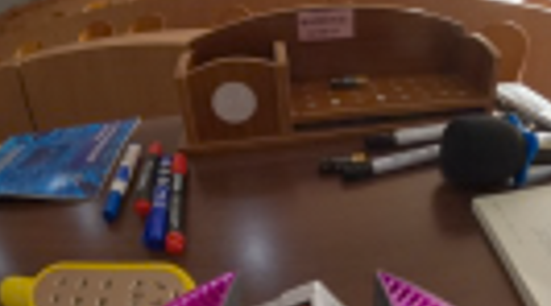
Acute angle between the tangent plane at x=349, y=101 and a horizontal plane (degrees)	6
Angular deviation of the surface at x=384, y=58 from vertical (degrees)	3
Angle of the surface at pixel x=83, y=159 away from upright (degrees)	88
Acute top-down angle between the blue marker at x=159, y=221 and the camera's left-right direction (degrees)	81
